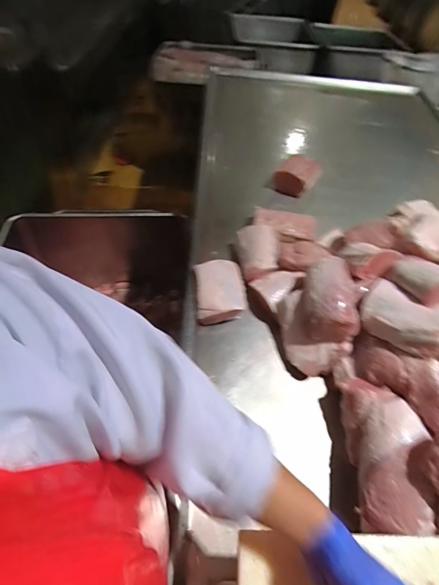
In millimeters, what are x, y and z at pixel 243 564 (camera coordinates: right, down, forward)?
(29, 333, 409)

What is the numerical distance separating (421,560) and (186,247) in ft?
3.93

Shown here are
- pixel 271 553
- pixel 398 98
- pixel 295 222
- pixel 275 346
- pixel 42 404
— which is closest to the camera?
pixel 42 404

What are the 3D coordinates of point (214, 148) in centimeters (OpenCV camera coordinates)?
(-2.4, -65.0, 150.8)

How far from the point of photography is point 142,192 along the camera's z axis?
2524mm

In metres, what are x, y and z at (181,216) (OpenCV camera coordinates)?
(-0.145, -0.290, 1.280)

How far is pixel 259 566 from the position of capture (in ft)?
1.33

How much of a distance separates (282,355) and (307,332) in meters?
0.09

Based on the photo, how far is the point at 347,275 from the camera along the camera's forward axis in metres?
0.75

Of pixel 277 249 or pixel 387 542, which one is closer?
pixel 387 542

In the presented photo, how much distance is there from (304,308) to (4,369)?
630mm

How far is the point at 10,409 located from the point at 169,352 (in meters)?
0.15

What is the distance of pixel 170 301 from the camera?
158.5 centimetres

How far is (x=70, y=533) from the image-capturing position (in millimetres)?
203

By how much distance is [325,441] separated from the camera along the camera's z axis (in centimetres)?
67.5

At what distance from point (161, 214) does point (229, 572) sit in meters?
1.10

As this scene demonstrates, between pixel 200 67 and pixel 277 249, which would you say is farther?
pixel 200 67

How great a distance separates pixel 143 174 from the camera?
256.4 centimetres

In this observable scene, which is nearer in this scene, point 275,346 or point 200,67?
point 275,346

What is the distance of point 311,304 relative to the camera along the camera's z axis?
0.72m

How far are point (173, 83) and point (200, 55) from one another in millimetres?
250

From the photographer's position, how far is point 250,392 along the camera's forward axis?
73.3 centimetres

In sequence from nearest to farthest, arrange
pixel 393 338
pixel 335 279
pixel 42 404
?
pixel 42 404
pixel 393 338
pixel 335 279
